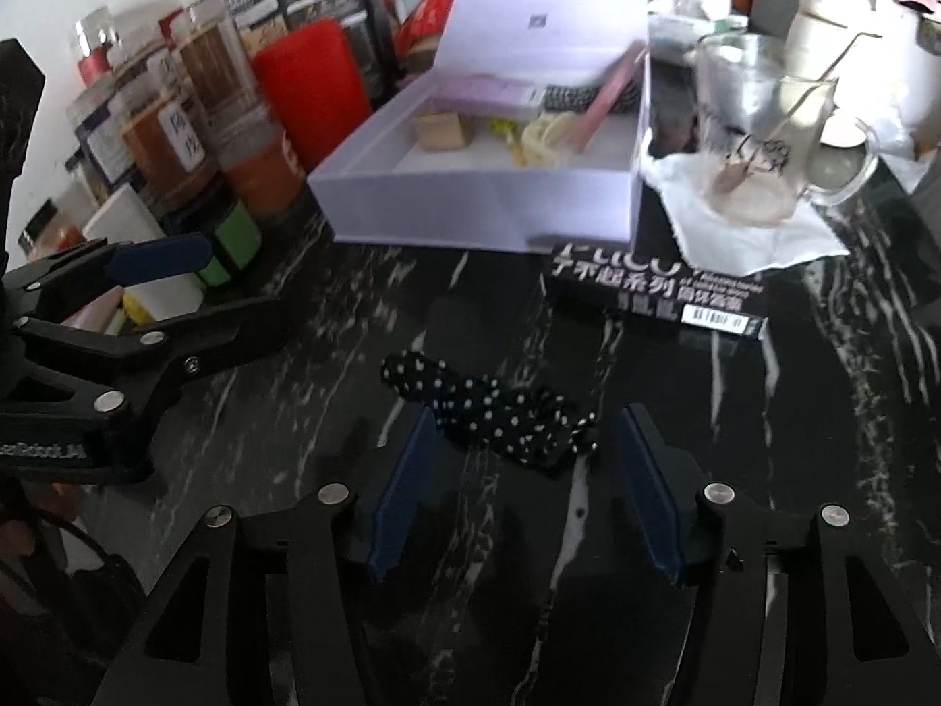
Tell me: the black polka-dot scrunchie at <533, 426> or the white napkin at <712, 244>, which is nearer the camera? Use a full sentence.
Of the black polka-dot scrunchie at <533, 426> and the white napkin at <712, 244>, the camera is closer to the black polka-dot scrunchie.
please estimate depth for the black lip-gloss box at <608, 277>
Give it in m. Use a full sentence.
Looking through the camera, the black lip-gloss box at <608, 277> is about 0.204 m away.
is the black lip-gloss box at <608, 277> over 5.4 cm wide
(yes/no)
No
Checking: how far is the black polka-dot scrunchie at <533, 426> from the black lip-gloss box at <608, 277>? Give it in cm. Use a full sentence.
From the black polka-dot scrunchie at <533, 426> to the black lip-gloss box at <608, 277> it is 8.5 cm.
